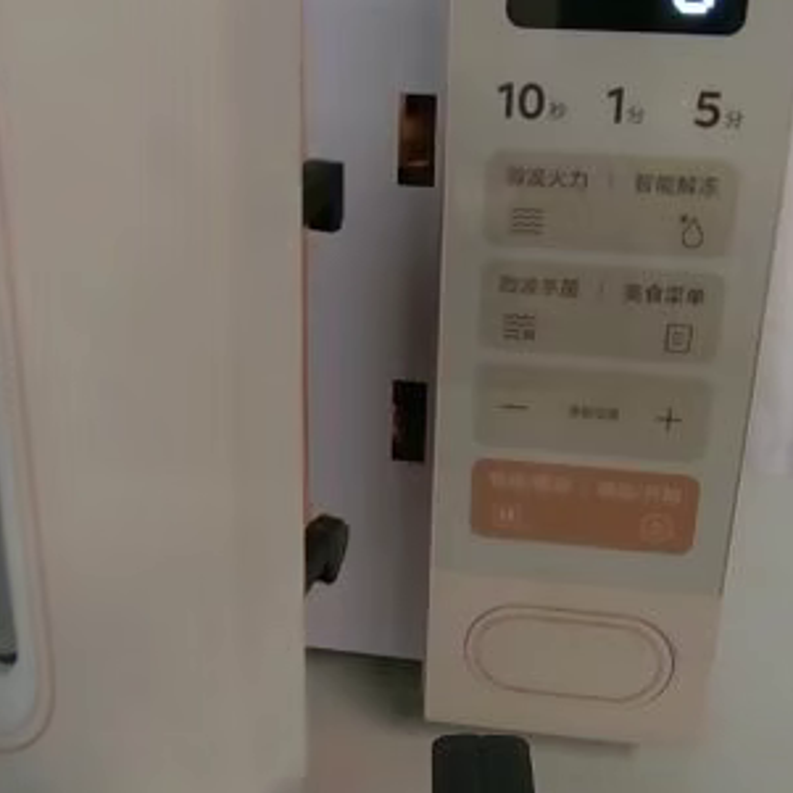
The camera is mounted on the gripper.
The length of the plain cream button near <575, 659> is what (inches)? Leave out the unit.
2.3

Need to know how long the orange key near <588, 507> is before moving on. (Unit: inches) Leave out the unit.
2.3

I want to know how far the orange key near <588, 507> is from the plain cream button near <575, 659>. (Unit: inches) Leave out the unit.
1.9

